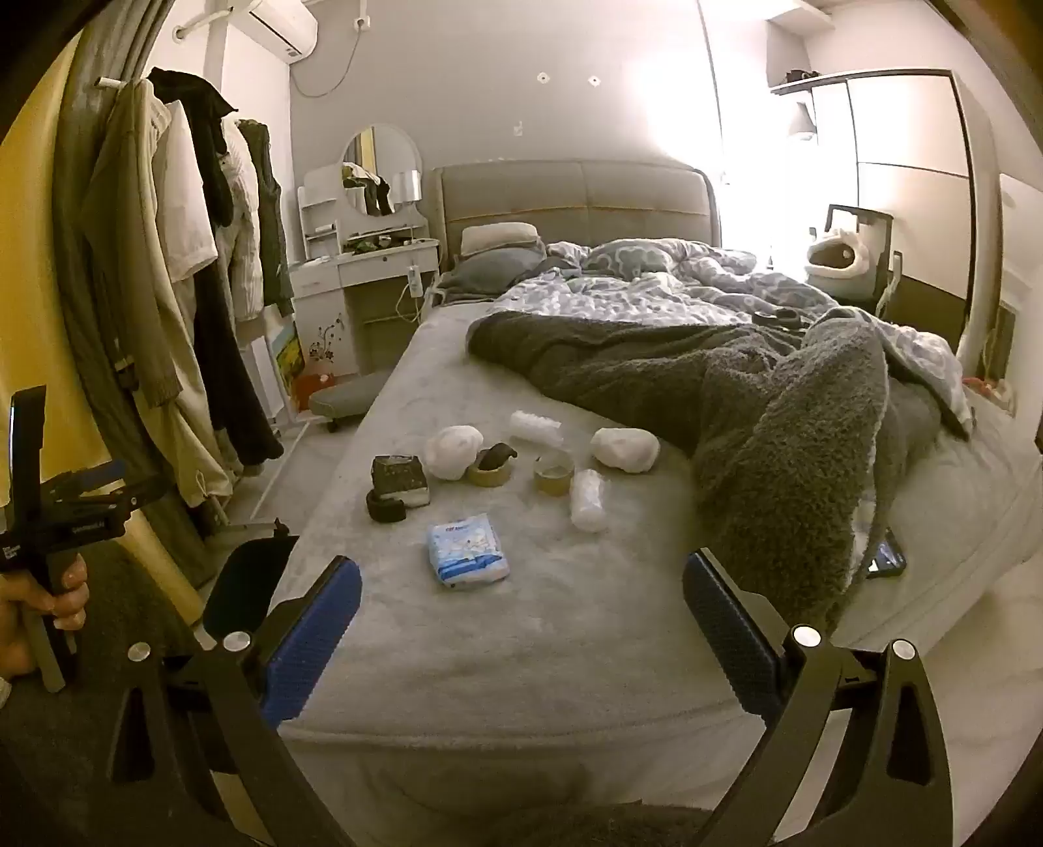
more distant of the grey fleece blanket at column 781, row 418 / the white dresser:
the white dresser
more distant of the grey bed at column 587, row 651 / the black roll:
the black roll
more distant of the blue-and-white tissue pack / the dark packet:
the dark packet
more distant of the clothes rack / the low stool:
the low stool
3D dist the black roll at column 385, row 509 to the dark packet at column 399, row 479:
38 millimeters
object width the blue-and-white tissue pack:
57 millimeters
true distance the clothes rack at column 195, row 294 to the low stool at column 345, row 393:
955 millimeters
